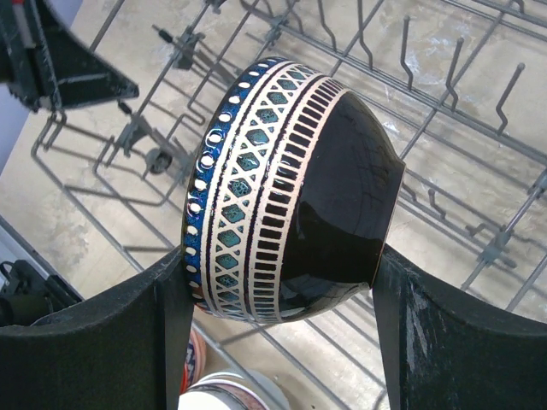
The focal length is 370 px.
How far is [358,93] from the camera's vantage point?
15.70 inches

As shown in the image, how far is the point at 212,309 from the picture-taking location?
0.417 feet

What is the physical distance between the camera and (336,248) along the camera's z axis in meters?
0.12

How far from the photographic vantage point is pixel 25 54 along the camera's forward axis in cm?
28.3

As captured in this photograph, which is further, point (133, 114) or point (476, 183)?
point (133, 114)

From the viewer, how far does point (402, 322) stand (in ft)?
0.33

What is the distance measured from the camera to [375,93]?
39.2cm

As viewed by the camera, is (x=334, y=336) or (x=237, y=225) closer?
(x=237, y=225)

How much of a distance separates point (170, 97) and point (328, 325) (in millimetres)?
356

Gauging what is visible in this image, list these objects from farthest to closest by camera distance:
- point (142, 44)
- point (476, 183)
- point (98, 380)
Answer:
point (142, 44) > point (476, 183) > point (98, 380)

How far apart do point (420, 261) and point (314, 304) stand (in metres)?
0.26

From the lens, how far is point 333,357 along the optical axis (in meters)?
0.38

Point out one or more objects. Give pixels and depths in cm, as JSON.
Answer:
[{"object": "blue-patterned bowl", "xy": [287, 188], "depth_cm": 10.6}]

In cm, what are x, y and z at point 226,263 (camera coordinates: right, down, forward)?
(-1.4, 1.8, 11.3)

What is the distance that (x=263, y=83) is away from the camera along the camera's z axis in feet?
0.38

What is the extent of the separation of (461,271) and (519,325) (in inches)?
11.90

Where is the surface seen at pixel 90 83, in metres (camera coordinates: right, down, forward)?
(-0.163, -0.108, 0.337)

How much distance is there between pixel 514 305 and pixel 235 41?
1.397 ft
